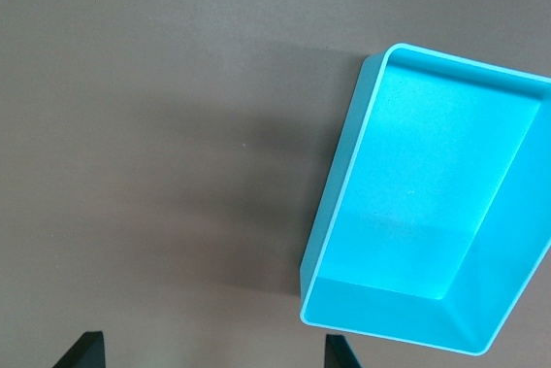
The turquoise bin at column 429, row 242: still ahead of the fingertips after they advance 200 mm in the direction they face? Format: JSON
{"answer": true}
For alignment with the turquoise bin, would you move the gripper left or right? Format: JSON
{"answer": "right"}
